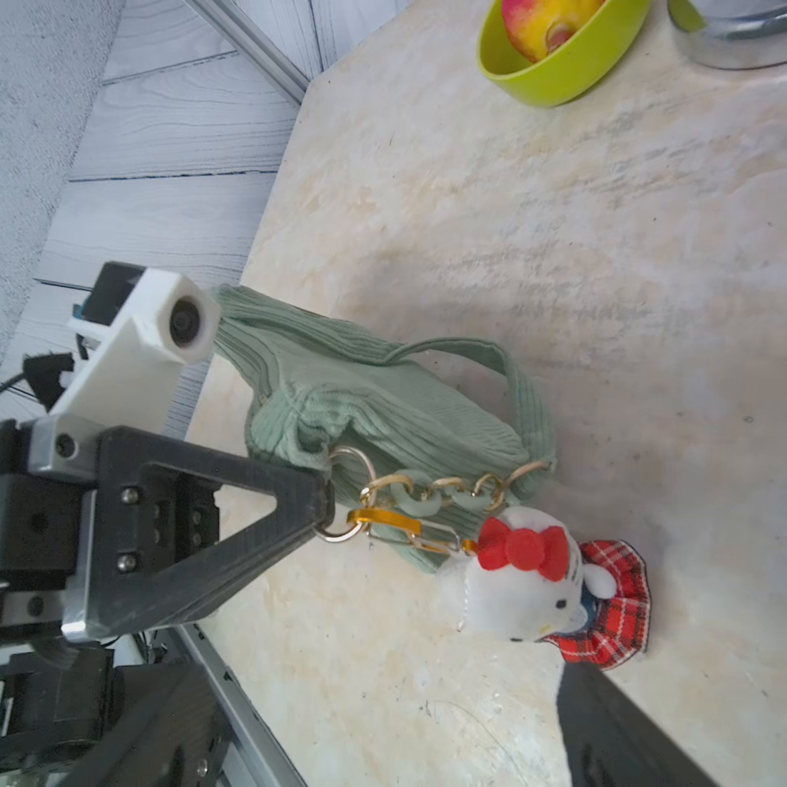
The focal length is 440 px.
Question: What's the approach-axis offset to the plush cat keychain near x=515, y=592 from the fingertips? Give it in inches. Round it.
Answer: The axial distance from the jaws to the plush cat keychain near x=515, y=592 is 2 in.

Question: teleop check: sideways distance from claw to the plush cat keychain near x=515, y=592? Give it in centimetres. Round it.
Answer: The left/right displacement of the plush cat keychain near x=515, y=592 relative to the tool tip is 4 cm to the right.

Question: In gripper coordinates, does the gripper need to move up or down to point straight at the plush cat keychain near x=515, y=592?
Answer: In the gripper's frame, pointing straight at the plush cat keychain near x=515, y=592 requires the gripper to move down.

